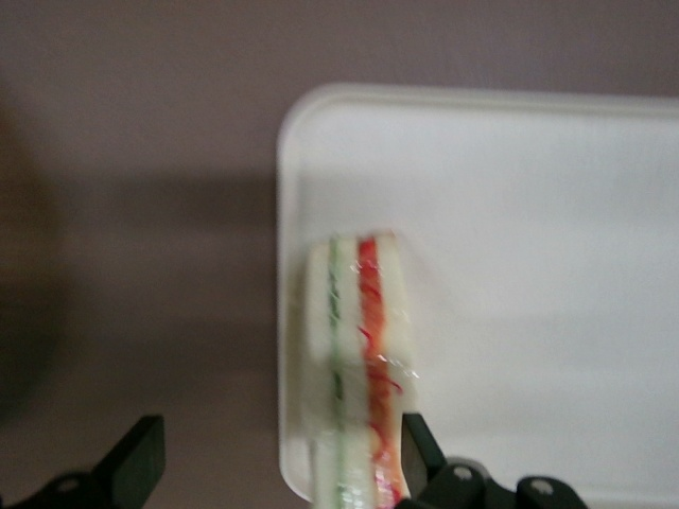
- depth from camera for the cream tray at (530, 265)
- 24.3 cm
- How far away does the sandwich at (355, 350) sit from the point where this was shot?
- 19.8 cm
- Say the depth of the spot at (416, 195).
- 23.3 cm
